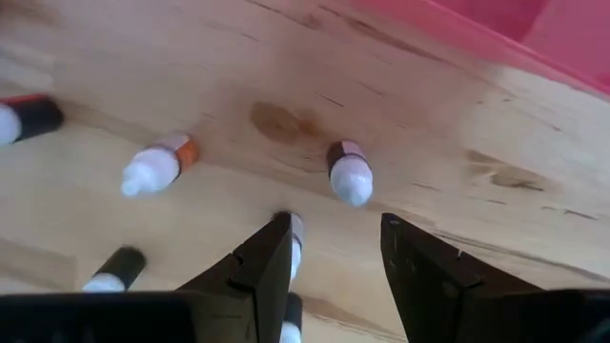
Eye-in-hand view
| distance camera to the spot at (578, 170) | 16.1 centimetres |
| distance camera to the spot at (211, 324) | 4.0 centimetres |
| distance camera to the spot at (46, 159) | 16.0 centimetres |
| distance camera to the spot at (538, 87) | 14.7 centimetres |
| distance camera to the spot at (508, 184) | 16.4 centimetres |
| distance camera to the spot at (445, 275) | 6.4 centimetres |
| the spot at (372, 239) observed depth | 17.7 centimetres |
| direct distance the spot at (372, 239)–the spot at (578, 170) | 11.4 centimetres |
